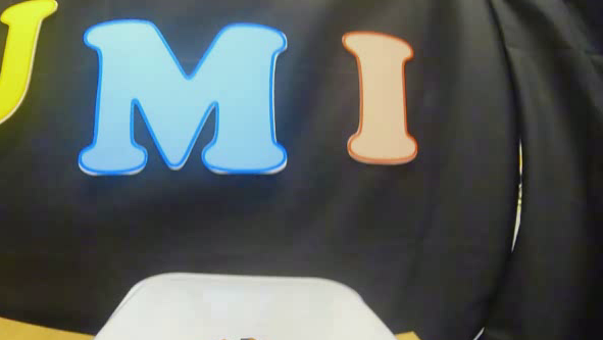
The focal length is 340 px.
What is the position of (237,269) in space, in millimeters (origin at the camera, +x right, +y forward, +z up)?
(-110, 538, -197)

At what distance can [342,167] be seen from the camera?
1.947ft

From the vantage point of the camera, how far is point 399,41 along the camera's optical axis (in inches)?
24.53

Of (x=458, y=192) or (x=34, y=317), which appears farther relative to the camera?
(x=458, y=192)

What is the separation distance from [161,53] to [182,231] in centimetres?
34.8

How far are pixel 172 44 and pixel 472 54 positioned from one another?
0.652m

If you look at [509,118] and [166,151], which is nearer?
[166,151]

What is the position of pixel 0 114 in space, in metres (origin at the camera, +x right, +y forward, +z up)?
(-0.492, 0.362, 0.129)

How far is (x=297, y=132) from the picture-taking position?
565 millimetres

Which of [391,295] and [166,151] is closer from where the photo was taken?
[166,151]

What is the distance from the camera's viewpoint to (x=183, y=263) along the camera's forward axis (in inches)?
19.98

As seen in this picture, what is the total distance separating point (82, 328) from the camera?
0.444 metres

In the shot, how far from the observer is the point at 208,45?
51.4 cm

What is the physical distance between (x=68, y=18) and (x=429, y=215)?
2.699ft

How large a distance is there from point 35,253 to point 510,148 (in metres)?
1.028

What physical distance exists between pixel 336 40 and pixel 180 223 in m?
0.481

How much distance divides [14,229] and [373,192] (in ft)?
2.217

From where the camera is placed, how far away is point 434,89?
0.643 m

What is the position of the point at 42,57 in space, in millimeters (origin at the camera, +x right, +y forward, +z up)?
(-422, 391, 240)

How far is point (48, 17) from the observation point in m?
0.383

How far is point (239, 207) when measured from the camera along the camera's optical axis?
536 millimetres
